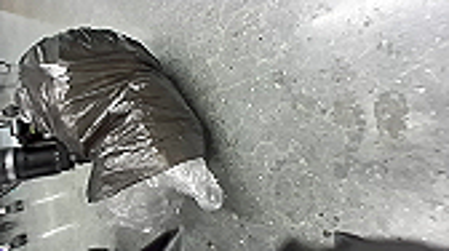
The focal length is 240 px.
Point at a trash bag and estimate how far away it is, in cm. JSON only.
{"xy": [100, 100], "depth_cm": 30.1}
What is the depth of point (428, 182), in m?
0.223
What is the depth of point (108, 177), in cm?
31.2
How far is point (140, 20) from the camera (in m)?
0.520
